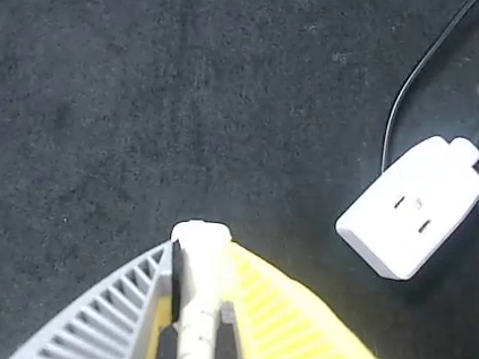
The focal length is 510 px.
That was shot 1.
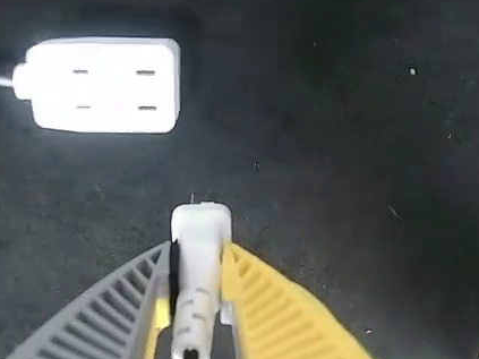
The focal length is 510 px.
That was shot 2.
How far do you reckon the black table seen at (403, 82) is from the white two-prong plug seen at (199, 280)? 11.3 centimeters or so.
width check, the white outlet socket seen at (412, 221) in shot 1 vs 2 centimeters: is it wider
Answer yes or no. Yes.
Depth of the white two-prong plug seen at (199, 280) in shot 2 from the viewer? I'd estimate 12.1 centimeters.
